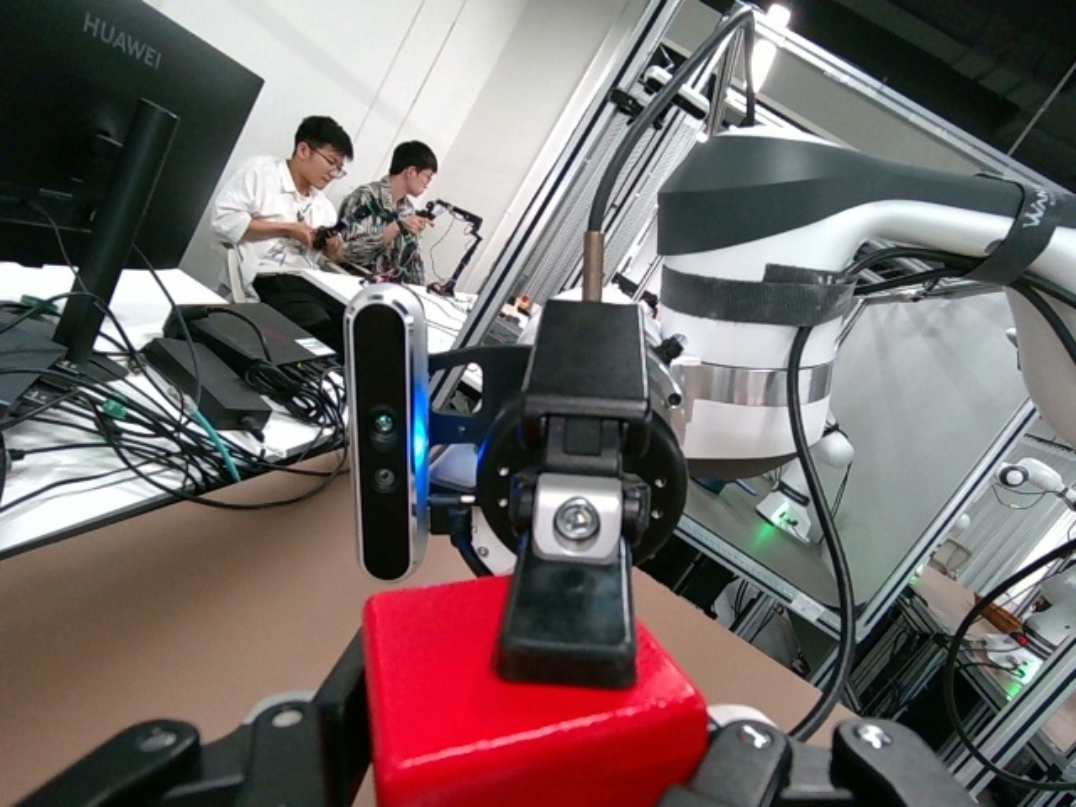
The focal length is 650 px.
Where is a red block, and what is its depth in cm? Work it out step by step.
Pixel: (468, 738)
Endpoints: (369, 692), (698, 692)
Apparent size = 698 − 369 = 329 px
Physical size ≈ 5.3 cm
Distance = focal length × physical size / apparent size = 650 × 5.3 / 329 = 10.5 cm
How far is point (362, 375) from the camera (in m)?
0.21
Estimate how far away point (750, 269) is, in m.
0.33
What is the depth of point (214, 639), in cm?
54.3
